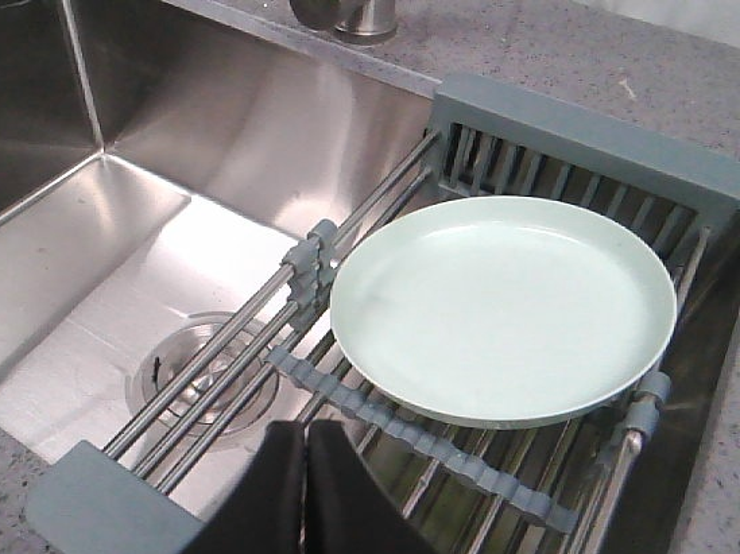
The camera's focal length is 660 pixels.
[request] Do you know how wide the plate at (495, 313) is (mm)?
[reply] about 180 mm
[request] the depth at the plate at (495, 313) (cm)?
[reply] about 39.3 cm
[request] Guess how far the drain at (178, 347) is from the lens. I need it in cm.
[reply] about 57.2 cm
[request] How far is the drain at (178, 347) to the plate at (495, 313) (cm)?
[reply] about 28.7 cm
